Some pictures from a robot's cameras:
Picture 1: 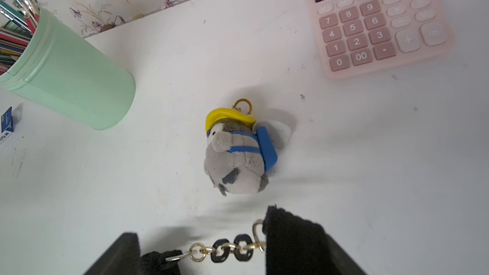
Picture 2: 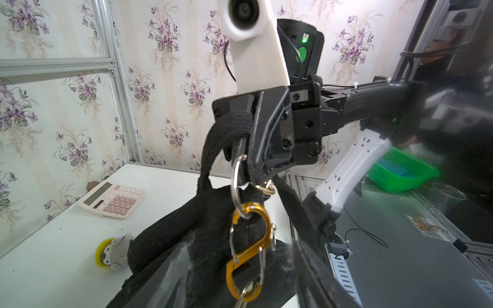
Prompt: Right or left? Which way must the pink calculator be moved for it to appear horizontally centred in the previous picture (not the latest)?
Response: left

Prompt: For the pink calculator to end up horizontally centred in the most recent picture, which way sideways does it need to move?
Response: right

